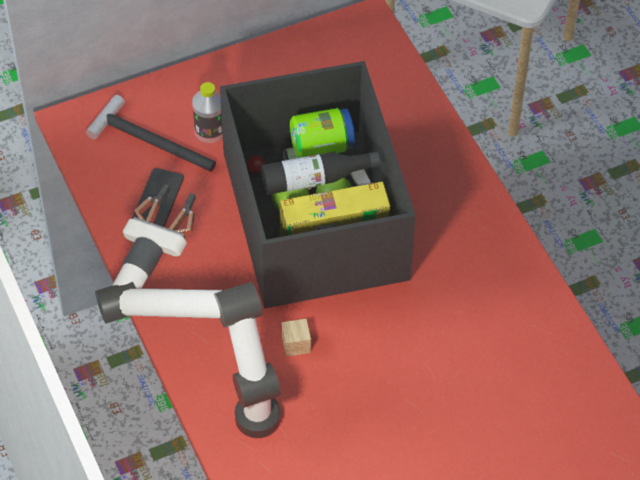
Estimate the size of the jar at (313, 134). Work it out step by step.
True size: about 12.5 cm
Edge pixels: (292, 138), (353, 128)
Size in pixels = sqrt((353 - 292)^2 + (138 - 128)^2) = 62 px
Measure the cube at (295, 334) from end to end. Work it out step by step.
True size: about 6.5 cm
Edge pixels: (293, 321), (298, 354)
Size in pixels = sqrt((298 - 293)^2 + (354 - 321)^2) = 33 px
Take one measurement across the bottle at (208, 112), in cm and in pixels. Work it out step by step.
True size: about 5.6 cm
Edge pixels: (193, 113), (220, 112)
Size in pixels = sqrt((220 - 193)^2 + (113 - 112)^2) = 27 px
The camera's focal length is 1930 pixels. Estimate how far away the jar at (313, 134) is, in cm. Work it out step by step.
Distance from the camera = focal length * true size / size in pixels = 1930 * 12.5 / 62 = 389.1 cm
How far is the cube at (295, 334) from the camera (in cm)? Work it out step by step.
Distance from the camera = focal length * true size / size in pixels = 1930 * 6.5 / 33 = 380.2 cm
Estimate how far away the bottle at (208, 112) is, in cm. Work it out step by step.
Distance from the camera = focal length * true size / size in pixels = 1930 * 5.6 / 27 = 400.3 cm
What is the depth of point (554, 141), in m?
5.138
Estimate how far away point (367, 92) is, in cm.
389.6
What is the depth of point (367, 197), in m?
3.781
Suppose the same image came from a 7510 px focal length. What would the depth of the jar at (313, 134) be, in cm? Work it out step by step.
Distance from the camera = focal length * true size / size in pixels = 7510 * 12.5 / 62 = 1514.1 cm
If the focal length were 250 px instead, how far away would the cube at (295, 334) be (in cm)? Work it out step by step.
Distance from the camera = focal length * true size / size in pixels = 250 * 6.5 / 33 = 49.2 cm
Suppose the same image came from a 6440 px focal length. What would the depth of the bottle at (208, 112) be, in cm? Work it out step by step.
Distance from the camera = focal length * true size / size in pixels = 6440 * 5.6 / 27 = 1335.7 cm
